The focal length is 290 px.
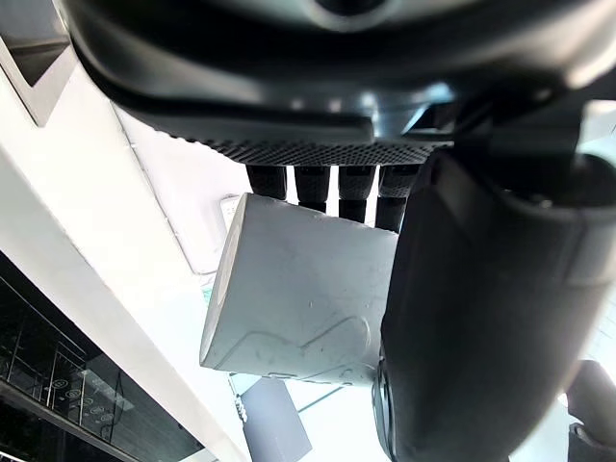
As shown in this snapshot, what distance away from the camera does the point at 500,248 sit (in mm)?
45

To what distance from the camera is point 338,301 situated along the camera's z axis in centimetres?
10.5

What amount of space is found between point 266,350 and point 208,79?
83mm

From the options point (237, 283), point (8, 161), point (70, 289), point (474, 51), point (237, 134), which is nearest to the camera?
point (474, 51)

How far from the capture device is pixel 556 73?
0.043 m

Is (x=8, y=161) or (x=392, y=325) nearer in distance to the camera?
(x=392, y=325)

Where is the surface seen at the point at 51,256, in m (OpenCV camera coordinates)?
(-0.205, 0.009, 0.218)

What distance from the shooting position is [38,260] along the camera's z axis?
21.4 cm

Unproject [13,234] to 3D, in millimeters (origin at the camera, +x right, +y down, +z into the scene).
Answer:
(-214, -7, 197)

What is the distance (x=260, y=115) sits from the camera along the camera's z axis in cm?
5.4

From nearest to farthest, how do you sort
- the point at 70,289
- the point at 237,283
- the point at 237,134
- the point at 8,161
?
1. the point at 237,134
2. the point at 237,283
3. the point at 8,161
4. the point at 70,289

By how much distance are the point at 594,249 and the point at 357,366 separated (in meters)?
0.081

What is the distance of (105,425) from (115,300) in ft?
0.860

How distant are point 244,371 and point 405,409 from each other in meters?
0.057

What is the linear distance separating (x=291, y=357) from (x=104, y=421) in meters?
0.452

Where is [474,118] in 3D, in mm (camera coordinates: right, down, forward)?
(26, -21, 49)

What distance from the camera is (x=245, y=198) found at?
103mm

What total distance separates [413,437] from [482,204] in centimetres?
5.3

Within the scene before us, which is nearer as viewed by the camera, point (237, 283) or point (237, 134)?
point (237, 134)

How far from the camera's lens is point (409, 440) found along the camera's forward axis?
0.066m

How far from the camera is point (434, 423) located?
6.0 centimetres

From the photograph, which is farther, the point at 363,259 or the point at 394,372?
the point at 363,259

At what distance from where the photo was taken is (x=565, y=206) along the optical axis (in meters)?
0.042
